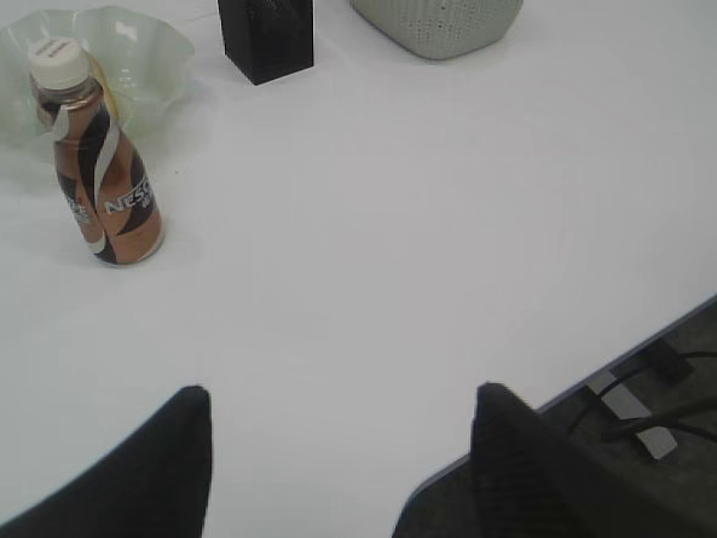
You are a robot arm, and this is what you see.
* **the bottle cap at (59, 67) distance from fingertips:** 30.8 centimeters.
